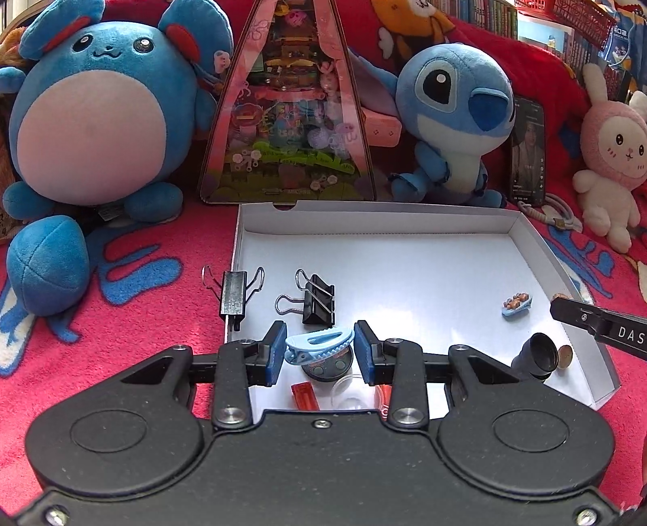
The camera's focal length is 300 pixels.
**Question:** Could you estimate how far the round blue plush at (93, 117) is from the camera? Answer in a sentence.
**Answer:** Relative to the camera, the round blue plush at (93, 117) sits at a depth of 17 centimetres.

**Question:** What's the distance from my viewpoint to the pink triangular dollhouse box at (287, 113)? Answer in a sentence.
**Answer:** Seen from the camera, the pink triangular dollhouse box at (287, 113) lies at a depth of 25 centimetres.

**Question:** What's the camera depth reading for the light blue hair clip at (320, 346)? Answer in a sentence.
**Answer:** The light blue hair clip at (320, 346) has a depth from the camera of 15 centimetres.

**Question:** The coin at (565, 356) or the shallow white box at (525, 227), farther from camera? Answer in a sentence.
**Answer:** Of the pair the coin at (565, 356) and the shallow white box at (525, 227), the one farther out is the shallow white box.

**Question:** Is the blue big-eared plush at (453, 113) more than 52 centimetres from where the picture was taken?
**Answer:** No.

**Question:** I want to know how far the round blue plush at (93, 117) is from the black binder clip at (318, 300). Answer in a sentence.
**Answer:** A string stretched from the round blue plush at (93, 117) to the black binder clip at (318, 300) would measure 22 centimetres.

